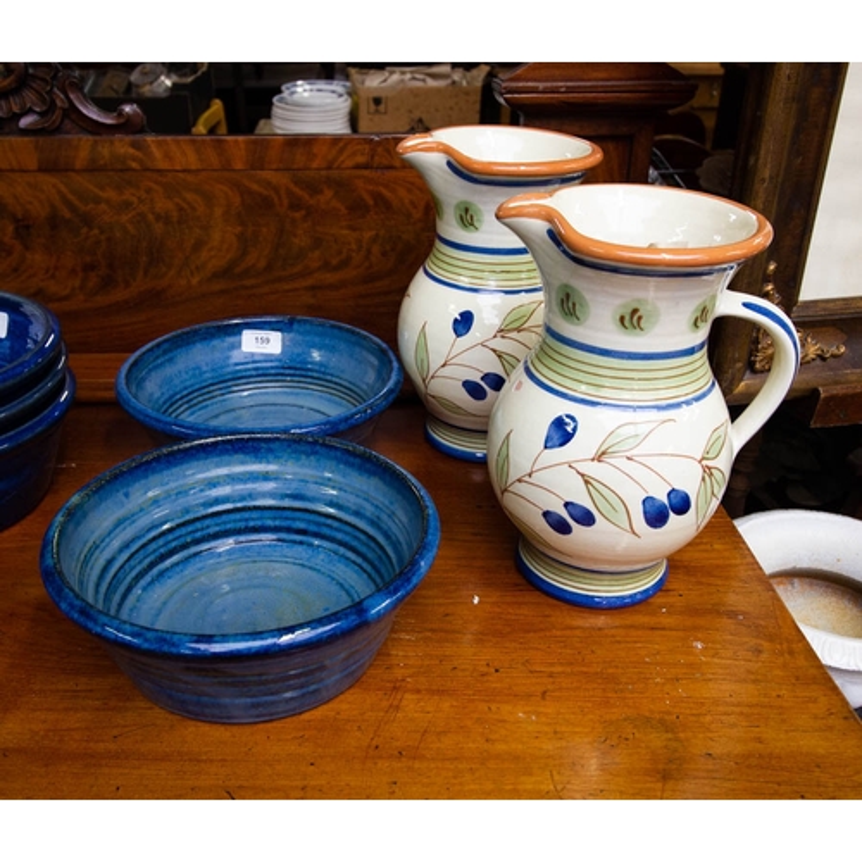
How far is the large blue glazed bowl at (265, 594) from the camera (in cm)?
66.0
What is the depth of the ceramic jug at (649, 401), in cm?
59.0
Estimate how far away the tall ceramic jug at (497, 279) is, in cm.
75.4
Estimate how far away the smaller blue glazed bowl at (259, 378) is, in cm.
88.5
